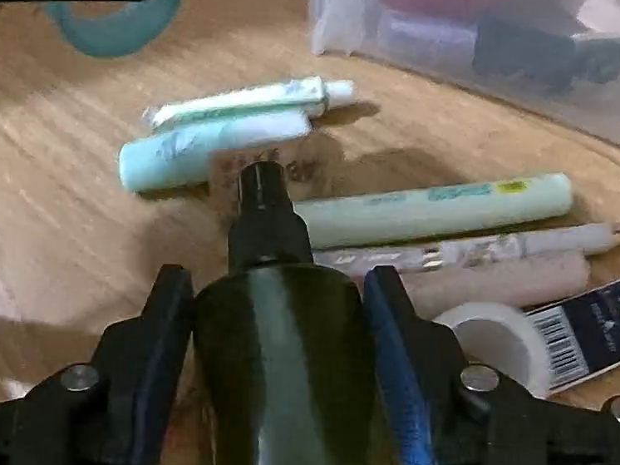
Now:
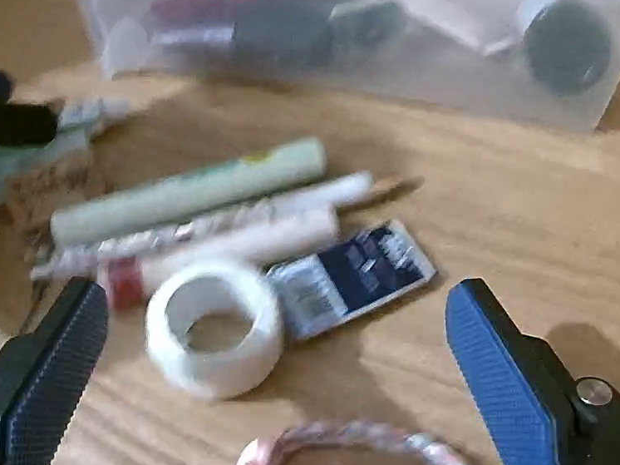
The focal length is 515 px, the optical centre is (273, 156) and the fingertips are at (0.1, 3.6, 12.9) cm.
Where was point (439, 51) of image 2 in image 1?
out of view
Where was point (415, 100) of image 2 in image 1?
out of view
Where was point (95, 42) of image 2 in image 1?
[312, 11]
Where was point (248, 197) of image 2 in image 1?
[497, 228]
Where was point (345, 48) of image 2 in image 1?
[579, 79]
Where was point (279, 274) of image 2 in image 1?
[532, 322]
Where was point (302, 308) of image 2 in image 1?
[550, 360]
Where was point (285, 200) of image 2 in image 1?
[535, 239]
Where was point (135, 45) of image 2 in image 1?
[352, 23]
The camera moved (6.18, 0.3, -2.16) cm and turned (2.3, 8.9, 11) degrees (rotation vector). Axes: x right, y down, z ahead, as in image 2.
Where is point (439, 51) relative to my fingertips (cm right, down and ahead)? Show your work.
Same point in image 1: out of view, so can't triangulate
Depth by eye ≈ 20.4 cm
Right of the camera ≈ 6.9 cm
Down from the camera ≈ -4.4 cm
Offset = (right, down, depth) - fingertips = (6.9, -4.4, 20.4) - (0.1, 3.6, 12.9) = (6.8, -8.0, 7.5) cm
Between the fingers? no
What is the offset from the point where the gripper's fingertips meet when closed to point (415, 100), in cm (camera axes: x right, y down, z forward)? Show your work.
Same point in image 1: out of view, so can't triangulate
Depth by eye ≈ 22.7 cm
Right of the camera ≈ 6.5 cm
Down from the camera ≈ -2.5 cm
Offset = (right, down, depth) - fingertips = (6.5, -2.5, 22.7) - (0.1, 3.6, 12.9) = (6.4, -6.1, 9.8) cm
Between the fingers? no
